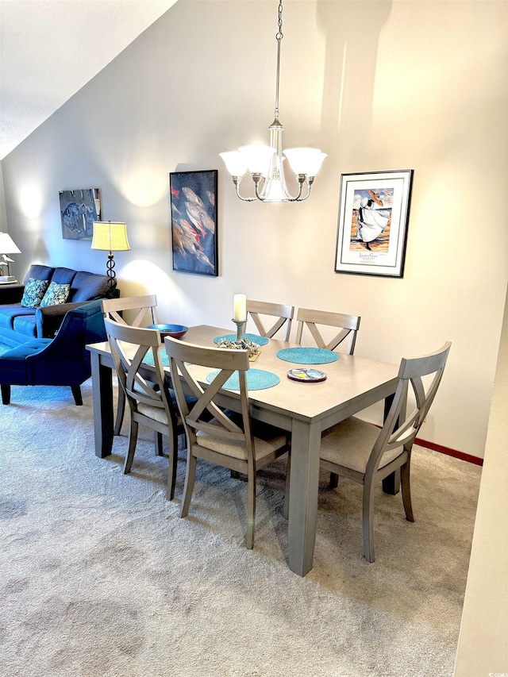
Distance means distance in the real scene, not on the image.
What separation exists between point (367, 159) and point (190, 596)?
2.78 m

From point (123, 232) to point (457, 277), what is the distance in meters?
3.27

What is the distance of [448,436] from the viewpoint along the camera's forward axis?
9.88ft

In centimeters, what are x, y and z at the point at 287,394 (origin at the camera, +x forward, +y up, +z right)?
(200, -25, 15)

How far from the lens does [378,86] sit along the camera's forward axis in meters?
2.93

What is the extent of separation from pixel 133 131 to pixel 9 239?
108 inches

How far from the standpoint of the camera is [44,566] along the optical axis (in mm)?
1948

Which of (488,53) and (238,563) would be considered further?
(488,53)

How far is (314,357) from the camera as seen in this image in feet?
8.43

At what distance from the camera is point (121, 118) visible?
4.71m

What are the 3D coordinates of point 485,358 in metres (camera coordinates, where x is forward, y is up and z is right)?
(2.75, -0.12, 1.42)

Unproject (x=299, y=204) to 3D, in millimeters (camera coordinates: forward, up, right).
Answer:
(3463, 1033, 351)

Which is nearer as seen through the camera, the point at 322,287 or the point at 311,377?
the point at 311,377

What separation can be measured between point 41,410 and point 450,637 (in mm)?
3129

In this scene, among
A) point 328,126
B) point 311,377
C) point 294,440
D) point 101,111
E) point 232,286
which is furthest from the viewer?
point 101,111

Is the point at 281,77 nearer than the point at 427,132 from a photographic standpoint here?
No

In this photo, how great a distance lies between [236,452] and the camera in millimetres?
2068

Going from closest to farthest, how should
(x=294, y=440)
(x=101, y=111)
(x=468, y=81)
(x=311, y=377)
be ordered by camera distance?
(x=294, y=440), (x=311, y=377), (x=468, y=81), (x=101, y=111)

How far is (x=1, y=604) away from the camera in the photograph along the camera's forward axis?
5.75ft

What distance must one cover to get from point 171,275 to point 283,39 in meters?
2.29

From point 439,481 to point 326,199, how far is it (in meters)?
2.06

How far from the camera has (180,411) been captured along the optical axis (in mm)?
2158

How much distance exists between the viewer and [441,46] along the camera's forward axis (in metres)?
2.66
